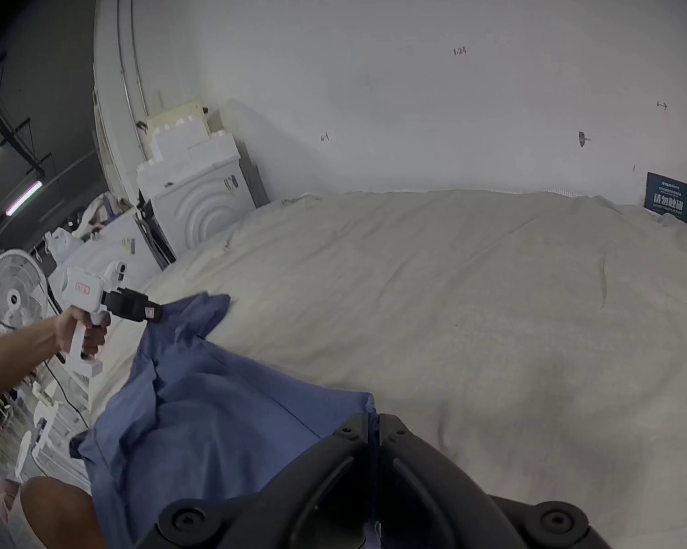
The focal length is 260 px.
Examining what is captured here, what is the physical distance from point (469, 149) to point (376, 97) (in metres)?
0.388

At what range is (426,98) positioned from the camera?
703 mm

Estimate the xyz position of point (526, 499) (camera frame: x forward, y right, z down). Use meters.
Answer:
(0.104, 0.129, 0.162)

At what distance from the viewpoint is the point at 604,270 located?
0.250 metres

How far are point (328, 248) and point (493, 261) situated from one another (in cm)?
34.9

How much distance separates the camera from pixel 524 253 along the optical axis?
0.347 m

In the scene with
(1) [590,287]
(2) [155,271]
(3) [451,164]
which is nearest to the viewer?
(1) [590,287]

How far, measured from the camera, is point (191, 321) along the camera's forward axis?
1.380ft

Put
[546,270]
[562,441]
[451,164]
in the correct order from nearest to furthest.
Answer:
[562,441] < [546,270] < [451,164]

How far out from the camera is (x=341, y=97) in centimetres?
89.9

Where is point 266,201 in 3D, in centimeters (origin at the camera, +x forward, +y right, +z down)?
(160.0, -49.6, -47.6)

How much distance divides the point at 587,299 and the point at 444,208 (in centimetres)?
43.1

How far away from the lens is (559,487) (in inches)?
3.82

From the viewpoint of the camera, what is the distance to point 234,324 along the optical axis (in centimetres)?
43.1

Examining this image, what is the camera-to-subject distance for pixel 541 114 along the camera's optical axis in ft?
1.635

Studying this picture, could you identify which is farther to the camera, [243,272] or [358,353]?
[243,272]

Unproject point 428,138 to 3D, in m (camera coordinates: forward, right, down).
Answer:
(0.781, 0.272, -0.474)

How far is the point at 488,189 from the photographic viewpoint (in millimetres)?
730

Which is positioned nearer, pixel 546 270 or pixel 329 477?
pixel 329 477

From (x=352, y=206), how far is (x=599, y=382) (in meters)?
0.773

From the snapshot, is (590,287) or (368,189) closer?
(590,287)

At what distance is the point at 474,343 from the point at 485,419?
0.090 m

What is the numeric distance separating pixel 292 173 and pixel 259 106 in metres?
0.444
